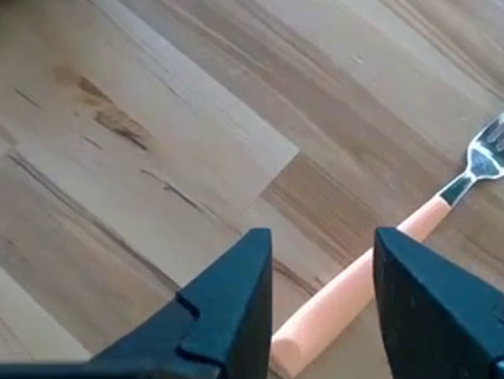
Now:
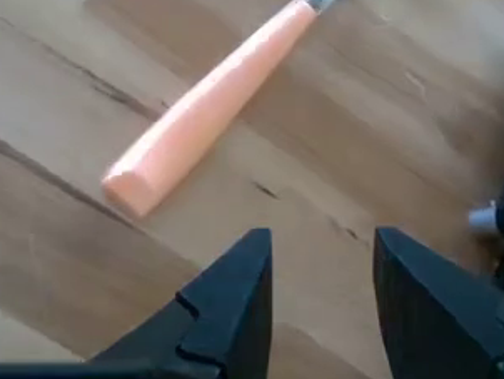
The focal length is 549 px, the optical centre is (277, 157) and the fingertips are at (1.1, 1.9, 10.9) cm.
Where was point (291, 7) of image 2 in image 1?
[429, 201]
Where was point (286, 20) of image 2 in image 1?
[424, 214]
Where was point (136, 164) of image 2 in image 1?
[291, 332]
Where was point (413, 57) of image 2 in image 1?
out of view
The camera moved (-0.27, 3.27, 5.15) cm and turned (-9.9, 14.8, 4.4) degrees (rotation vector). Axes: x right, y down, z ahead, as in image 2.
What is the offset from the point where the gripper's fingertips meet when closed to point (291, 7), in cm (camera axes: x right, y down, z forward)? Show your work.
In image 1: (429, 201)
Lens distortion: small
With the camera's turn undone = (429, 201) rotated by (9.9, -14.8, -4.4) degrees = (283, 100)
Shift in y = 100 - 7 = 93 px
Pixels from centre = 100 - 157 = -57 px
Depth = (focal length × move down - pixels from centre × move ahead) / shift = (549 × 3.27 - (-57) × 5.15) / 93 = (1795.23 - (-293.55)) / 93 = 2088.78 / 93 = 22.5 cm
Right of the camera = (x - centre x) × depth / focal length = (291 - 277) × 22.5 / 549 = 0.6 cm
Down from the camera = (y - centre y) × depth / focal length = (7 - 157) × 22.5 / 549 = -6.1 cm
Offset = (right, down, depth) - fingertips = (0.6, -6.1, 22.5) - (1.1, 1.9, 10.9) = (-0.5, -8.0, 11.6) cm
Between the fingers? no
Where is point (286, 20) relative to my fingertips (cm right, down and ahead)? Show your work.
In image 1: (424, 214)
Lens distortion: small
With the camera's turn undone = (424, 214) rotated by (9.9, -14.8, -4.4) degrees = (279, 112)
Shift in y = 112 - 20 = 92 px
Pixels from centre = 112 - 157 = -45 px
Depth = (focal length × move down - pixels from centre × move ahead) / shift = (549 × 3.27 - (-45) × 5.15) / 92 = (1795.23 - (-231.75)) / 92 = 2026.98 / 92 = 22.0 cm
Right of the camera = (x - centre x) × depth / focal length = (286 - 277) × 22.0 / 549 = 0.4 cm
Down from the camera = (y - centre y) × depth / focal length = (20 - 157) × 22.0 / 549 = -5.5 cm
Offset = (right, down, depth) - fingertips = (0.4, -5.5, 22.0) - (1.1, 1.9, 10.9) = (-0.7, -7.4, 11.1) cm
Between the fingers? no
